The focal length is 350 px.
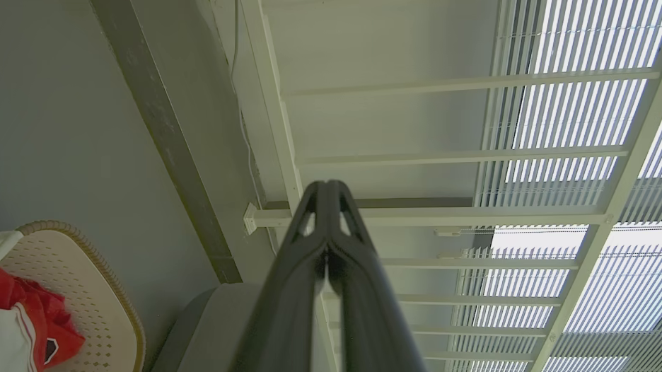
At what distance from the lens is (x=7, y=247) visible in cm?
28.6

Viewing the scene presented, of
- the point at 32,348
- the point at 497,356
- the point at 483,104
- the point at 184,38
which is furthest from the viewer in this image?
the point at 497,356

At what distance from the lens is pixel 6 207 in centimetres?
40.7

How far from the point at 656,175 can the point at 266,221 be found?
112.8 cm

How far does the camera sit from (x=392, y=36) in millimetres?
893

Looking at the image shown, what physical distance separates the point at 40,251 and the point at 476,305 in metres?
1.255

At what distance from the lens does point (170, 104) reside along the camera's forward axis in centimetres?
64.8

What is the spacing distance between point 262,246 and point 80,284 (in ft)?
2.387

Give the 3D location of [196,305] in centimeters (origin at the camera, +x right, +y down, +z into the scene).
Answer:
(-28.7, 25.5, 72.7)

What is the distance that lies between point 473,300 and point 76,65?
125.4cm

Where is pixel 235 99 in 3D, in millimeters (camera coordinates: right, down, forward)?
(-270, -244, 953)

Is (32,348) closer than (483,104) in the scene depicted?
Yes

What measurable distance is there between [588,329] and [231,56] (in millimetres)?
1627

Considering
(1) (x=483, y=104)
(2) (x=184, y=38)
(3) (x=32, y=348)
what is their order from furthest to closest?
(1) (x=483, y=104) > (2) (x=184, y=38) > (3) (x=32, y=348)

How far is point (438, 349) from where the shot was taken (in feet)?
4.624

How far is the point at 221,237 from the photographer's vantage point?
2.855 ft

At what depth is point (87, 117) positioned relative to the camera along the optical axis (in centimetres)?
53.5

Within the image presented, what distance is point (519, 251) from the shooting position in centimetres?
109.6

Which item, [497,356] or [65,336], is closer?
[65,336]

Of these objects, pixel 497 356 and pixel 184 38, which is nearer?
pixel 184 38

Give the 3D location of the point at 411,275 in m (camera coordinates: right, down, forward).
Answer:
(0.268, 0.298, 1.183)

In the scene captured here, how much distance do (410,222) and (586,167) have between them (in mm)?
472

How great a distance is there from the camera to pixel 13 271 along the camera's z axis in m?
0.394
